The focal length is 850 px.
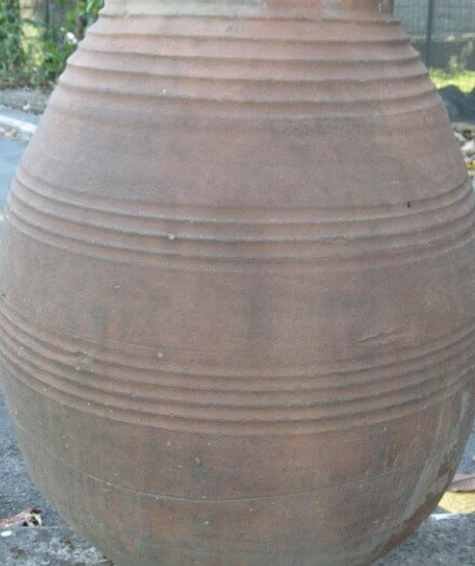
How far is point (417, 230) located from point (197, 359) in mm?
482

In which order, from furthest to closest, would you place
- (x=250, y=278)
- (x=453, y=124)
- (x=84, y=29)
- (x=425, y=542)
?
(x=84, y=29) > (x=453, y=124) > (x=425, y=542) > (x=250, y=278)

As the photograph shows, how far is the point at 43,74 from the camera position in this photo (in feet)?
38.1

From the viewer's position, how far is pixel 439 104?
70.6 inches

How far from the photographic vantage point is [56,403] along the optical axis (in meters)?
1.65

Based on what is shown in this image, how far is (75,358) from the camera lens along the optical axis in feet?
5.21

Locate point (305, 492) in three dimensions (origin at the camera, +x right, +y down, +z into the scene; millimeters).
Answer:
(128, 396, 1594)

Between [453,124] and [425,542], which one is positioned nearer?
[425,542]

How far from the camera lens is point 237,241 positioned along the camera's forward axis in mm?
1478

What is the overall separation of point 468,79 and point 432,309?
567 cm

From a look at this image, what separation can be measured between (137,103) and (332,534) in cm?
92

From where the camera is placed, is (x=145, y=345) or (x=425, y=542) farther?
(x=425, y=542)

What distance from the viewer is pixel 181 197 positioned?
150 cm

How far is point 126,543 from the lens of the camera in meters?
1.74

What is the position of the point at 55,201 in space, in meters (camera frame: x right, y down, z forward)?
(-0.35, -0.16, 1.64)

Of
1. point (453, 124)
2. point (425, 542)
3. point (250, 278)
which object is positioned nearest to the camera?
point (250, 278)

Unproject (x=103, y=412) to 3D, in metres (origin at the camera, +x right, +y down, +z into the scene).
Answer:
(-0.25, 0.24, 1.58)

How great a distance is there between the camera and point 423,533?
2.36m

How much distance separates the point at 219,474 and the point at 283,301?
0.35 meters

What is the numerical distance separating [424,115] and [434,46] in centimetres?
580

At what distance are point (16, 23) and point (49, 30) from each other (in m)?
1.04

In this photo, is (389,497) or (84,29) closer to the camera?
(389,497)

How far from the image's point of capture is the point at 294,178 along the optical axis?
1.50 metres
